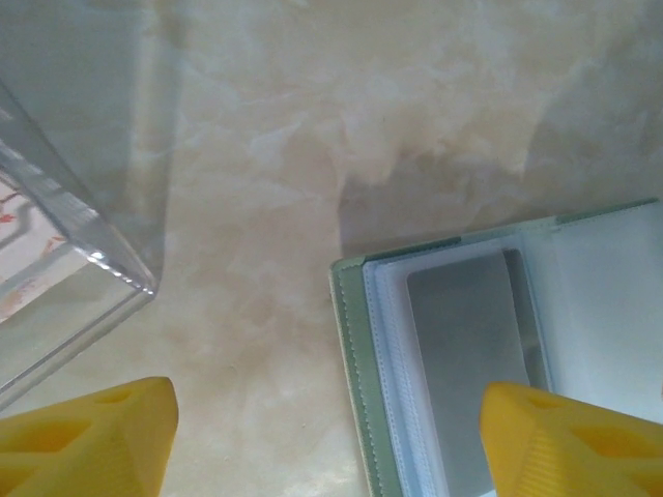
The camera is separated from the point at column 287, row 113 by 15.7 centimeters.
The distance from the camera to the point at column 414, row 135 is 16.8 centimeters.
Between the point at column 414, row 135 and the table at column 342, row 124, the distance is 3.1 centimeters.
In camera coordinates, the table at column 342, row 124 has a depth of 16.1 centimeters.
